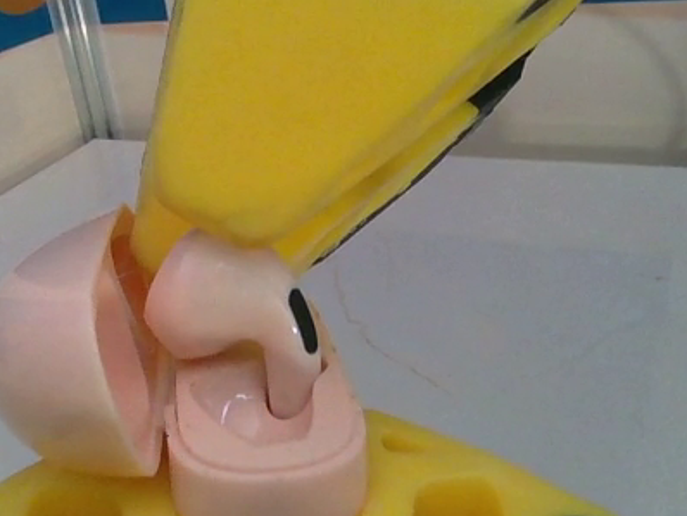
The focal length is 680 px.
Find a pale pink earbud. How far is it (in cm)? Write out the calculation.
Position in the image: (218, 295)
Edge pixels: (161, 266), (319, 361)
Apparent size = √((319 − 161)² + (361 − 266)²) = 184 px
True size ≈ 1.9 cm
Depth = focal length × true size / apparent size = 680 × 1.9 / 184 = 7.0 cm
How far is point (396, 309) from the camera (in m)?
0.433
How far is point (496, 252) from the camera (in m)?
0.477
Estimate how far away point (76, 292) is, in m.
0.067
